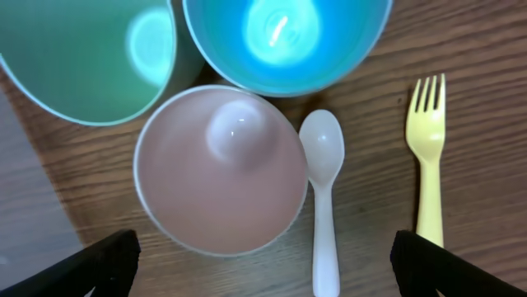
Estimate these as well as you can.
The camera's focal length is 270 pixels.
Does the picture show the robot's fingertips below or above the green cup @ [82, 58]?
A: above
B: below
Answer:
B: below
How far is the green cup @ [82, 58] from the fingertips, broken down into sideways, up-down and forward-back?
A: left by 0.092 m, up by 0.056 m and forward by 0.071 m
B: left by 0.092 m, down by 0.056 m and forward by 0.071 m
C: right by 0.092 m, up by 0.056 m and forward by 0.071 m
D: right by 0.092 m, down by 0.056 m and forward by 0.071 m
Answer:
A: left by 0.092 m, up by 0.056 m and forward by 0.071 m
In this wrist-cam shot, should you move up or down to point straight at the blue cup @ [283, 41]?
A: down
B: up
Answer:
B: up
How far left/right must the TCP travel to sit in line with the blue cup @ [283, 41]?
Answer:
Right by 0.014 m
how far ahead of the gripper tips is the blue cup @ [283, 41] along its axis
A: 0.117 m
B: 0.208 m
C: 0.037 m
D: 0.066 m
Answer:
A: 0.117 m
